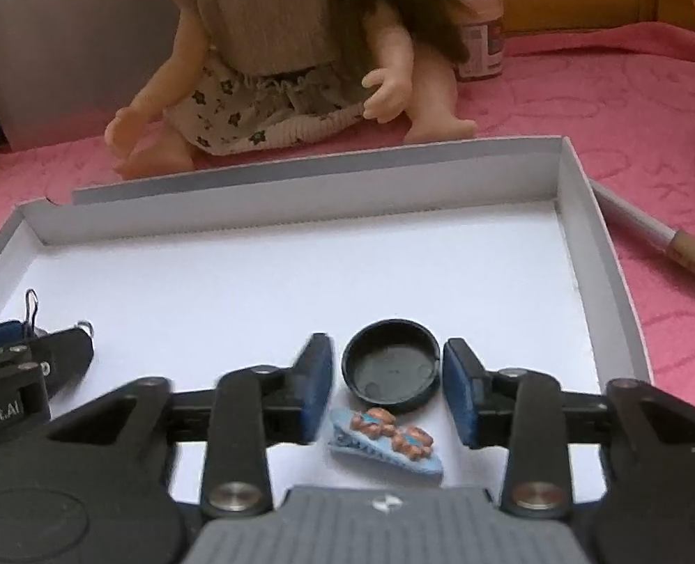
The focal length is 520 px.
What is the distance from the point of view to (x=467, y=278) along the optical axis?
199mm

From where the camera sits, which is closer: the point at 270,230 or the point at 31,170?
the point at 270,230

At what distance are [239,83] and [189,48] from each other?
0.039 m

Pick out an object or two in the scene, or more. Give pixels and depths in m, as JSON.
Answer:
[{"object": "black cap", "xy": [392, 364], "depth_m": 0.178}]

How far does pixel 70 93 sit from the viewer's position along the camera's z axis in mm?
374

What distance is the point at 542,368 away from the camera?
0.548ft

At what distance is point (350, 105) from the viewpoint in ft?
0.878

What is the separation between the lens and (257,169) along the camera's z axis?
0.228 m

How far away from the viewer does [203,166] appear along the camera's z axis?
0.294m

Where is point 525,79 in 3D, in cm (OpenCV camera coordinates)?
(10.7, -12.2, 28.5)

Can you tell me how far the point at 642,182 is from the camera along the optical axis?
0.693 feet

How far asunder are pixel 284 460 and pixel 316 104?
0.191 meters

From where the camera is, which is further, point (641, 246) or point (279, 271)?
point (279, 271)

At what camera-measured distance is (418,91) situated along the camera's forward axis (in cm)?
24.8

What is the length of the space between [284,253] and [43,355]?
0.373 feet

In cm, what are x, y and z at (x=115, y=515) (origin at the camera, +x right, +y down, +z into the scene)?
(-2.8, 2.9, 5.4)

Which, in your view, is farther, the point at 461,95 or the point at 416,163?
the point at 461,95

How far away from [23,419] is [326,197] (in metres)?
0.155
